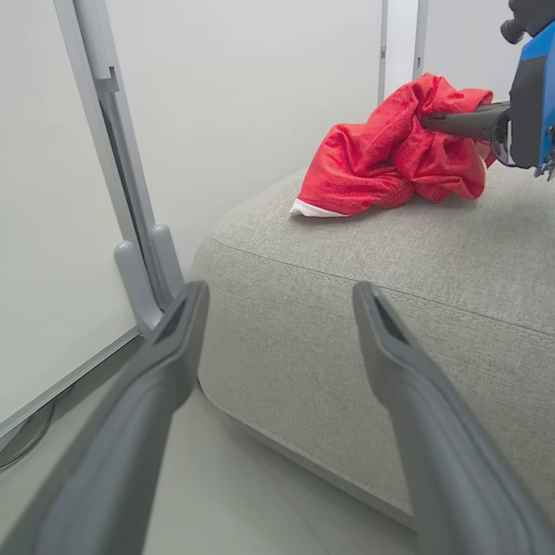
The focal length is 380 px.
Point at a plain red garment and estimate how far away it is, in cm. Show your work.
Position in the image: (382, 160)
Edge pixels: (385, 100), (399, 205)
Span in pixels = √((399 − 385)² + (205 − 100)²) = 106 px
True span ≈ 9.8 cm
Depth = focal length × true span ÷ span in pixels = 380 × 9.8 ÷ 106 = 35.1 cm
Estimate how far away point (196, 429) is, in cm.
58.2
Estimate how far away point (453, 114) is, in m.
0.316
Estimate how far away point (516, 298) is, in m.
0.257
